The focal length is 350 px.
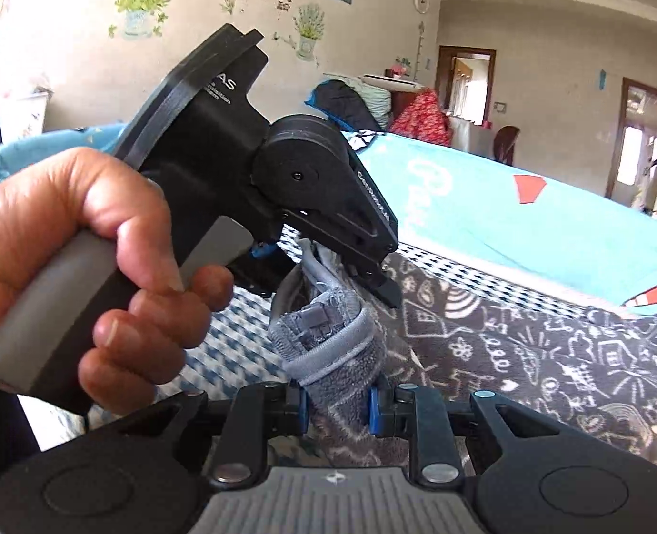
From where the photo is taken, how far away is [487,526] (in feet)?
0.128

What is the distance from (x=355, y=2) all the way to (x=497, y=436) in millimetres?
3146

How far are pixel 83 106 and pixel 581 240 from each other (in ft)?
6.586

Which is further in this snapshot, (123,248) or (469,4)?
(469,4)

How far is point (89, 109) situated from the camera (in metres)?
1.370

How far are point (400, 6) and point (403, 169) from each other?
10.264 ft

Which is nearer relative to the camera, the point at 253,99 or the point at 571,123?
the point at 253,99

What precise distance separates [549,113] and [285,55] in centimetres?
324.5

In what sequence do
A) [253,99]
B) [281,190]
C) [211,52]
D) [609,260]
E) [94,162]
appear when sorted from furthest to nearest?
1. [253,99]
2. [609,260]
3. [281,190]
4. [211,52]
5. [94,162]

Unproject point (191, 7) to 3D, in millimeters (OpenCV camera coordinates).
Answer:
(-781, -1488, 1512)

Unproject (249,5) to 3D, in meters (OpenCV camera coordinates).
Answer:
(-0.500, -1.652, 1.752)

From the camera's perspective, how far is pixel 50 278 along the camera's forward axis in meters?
0.097

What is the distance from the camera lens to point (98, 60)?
1.289 m

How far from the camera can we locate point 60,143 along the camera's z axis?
28.84 inches

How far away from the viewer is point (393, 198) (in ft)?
2.057

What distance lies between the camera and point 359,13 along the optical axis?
2379 mm

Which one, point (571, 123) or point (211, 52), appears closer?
point (211, 52)

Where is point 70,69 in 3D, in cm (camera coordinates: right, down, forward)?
(-127.3, -99.4, 119.7)

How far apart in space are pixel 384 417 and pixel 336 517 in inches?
1.86

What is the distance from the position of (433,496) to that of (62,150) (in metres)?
1.090

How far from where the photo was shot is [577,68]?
2969 millimetres

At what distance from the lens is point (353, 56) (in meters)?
2.534

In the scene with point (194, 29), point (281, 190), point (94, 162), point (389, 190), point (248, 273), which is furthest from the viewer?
point (194, 29)
